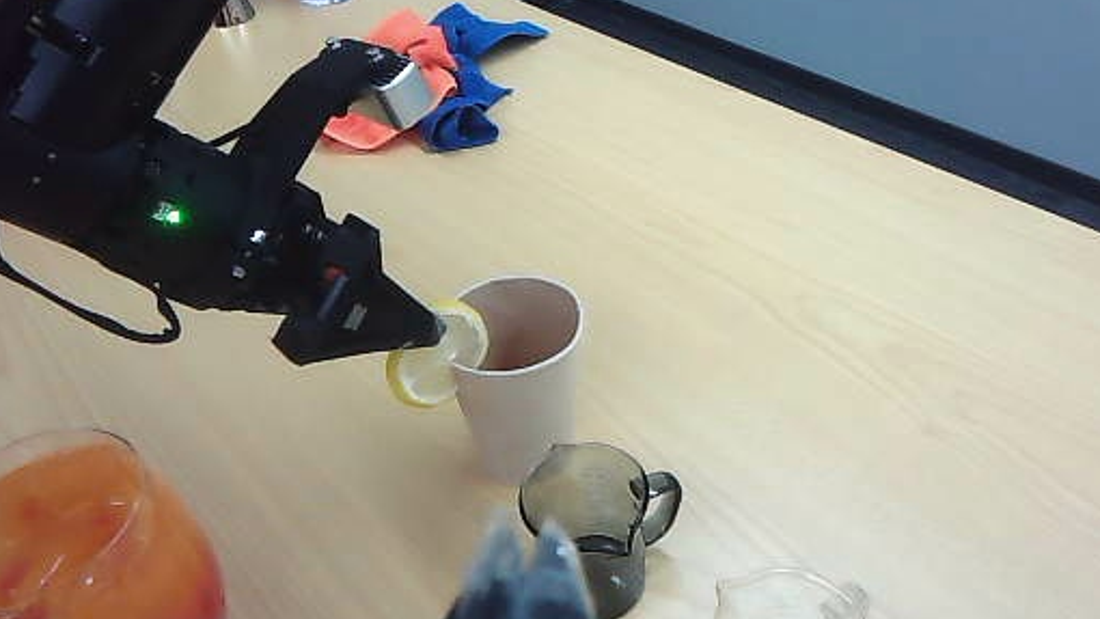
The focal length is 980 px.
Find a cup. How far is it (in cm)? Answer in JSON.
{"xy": [613, 507], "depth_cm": 47.9}
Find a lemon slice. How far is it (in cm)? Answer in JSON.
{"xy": [417, 369], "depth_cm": 46.6}
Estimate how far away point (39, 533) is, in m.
0.288
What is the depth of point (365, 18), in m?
1.045
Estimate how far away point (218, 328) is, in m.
0.644
